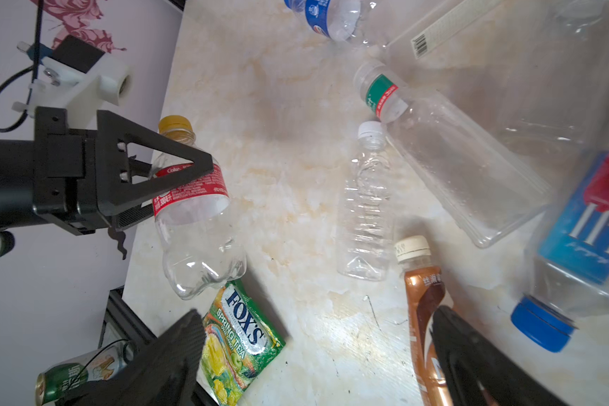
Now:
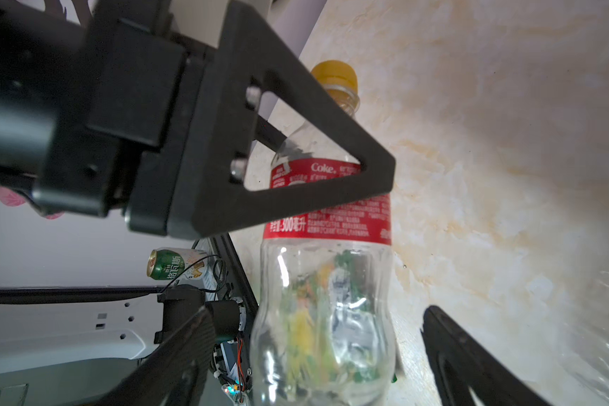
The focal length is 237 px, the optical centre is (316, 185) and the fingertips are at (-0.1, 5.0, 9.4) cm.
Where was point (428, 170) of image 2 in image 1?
[268, 184]
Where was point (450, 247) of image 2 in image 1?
[291, 231]
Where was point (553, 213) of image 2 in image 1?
[330, 185]
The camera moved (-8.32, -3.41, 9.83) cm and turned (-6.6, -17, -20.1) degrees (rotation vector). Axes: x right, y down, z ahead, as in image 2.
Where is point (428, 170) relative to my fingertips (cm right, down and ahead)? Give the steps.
In image 1: (268, 184)
Lens distortion: small
Corrected for the turn = (268, 184) rotated by (6.6, 17, 20.1) degrees = (346, 153)
Parallax in x = 346 - 428 = -82 px
Pixels from centre = 346 - 316 = 30 px
Depth = (focal length * move right - pixels from centre * move ahead) / parallax = (237 * (-8.32) - 30 * 9.83) / (-82) = (-1971.84 - 294.9) / (-82) = -2266.74 / (-82) = 27.6 cm
Right of the camera: about 13.0 cm
Down from the camera: about -1.6 cm
From the fingertips = (right, down, depth) - fingertips = (13.0, -1.6, 27.6) - (-0.1, 5.0, 9.4) = (13.1, -6.6, 18.2) cm
Would closing now pinch that exact spot? no
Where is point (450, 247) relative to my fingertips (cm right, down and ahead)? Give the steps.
In image 1: (291, 231)
Lens distortion: small
Corrected for the turn = (291, 231) rotated by (6.6, 17, 20.1) degrees = (351, 205)
Parallax in x = 351 - 450 = -99 px
Pixels from centre = 351 - 316 = 35 px
Depth = (focal length * move right - pixels from centre * move ahead) / parallax = (237 * (-8.32) - 35 * 9.83) / (-99) = (-1971.84 - 344.05) / (-99) = -2315.89 / (-99) = 23.4 cm
Right of the camera: about 13.3 cm
Down from the camera: about 5.7 cm
From the fingertips = (right, down, depth) - fingertips = (13.3, 5.7, 23.4) - (-0.1, 5.0, 9.4) = (13.4, 0.7, 14.0) cm
Would closing now pinch that exact spot? no
